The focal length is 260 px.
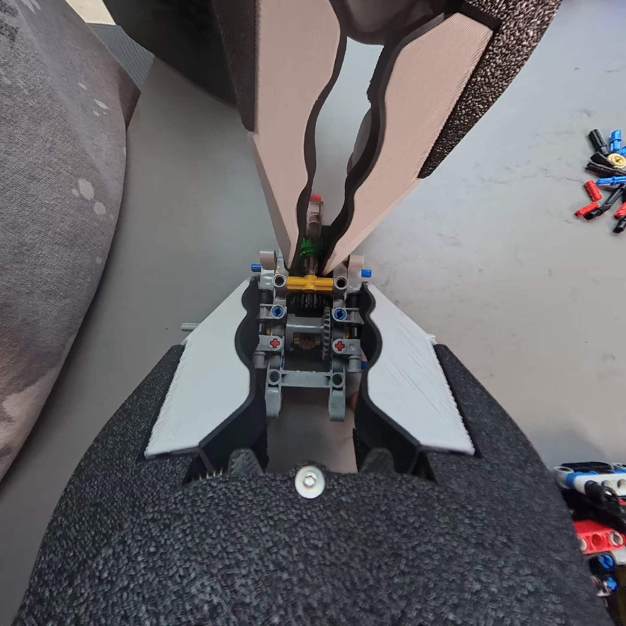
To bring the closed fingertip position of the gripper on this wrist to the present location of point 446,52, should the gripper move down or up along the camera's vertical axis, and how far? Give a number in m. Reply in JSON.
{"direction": "up", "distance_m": 0.061}

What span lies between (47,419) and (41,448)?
1.4cm

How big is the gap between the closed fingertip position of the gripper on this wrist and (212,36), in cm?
19.9

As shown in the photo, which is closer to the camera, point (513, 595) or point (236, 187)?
point (513, 595)

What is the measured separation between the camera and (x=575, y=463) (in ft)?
0.465

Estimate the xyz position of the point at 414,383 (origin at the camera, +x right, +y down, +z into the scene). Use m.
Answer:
(0.030, 0.021, 0.078)

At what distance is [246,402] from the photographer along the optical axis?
0.071 m

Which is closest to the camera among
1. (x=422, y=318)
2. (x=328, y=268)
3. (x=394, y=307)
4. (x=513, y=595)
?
(x=513, y=595)

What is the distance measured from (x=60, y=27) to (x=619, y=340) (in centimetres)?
39.1

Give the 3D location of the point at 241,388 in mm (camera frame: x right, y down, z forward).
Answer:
(-21, 22, 76)

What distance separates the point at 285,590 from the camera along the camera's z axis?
3.9 centimetres

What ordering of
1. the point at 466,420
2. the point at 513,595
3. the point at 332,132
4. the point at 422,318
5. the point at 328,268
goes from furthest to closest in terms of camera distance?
the point at 332,132 → the point at 422,318 → the point at 328,268 → the point at 466,420 → the point at 513,595

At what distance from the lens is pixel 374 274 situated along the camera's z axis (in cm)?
16.8

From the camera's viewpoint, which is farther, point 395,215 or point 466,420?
point 395,215

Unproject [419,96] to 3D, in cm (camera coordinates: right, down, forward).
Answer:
(3.4, -6.9, 8.4)

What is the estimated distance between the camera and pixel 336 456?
0.142 metres

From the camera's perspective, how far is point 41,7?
0.495 ft

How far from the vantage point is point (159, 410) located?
69 millimetres

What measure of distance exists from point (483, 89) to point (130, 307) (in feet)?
0.633

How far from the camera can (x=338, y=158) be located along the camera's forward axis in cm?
19.0

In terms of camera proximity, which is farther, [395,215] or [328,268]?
[395,215]

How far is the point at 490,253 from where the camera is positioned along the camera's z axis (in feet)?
0.571

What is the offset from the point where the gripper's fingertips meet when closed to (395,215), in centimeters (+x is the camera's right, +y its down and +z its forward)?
(5.6, -5.2, 2.7)

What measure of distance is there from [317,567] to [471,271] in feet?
0.583

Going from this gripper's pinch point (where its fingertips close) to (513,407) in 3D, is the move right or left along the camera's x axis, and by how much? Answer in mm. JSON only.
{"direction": "right", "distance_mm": 115}

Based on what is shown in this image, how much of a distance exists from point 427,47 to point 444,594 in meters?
0.125

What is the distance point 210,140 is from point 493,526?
0.242m
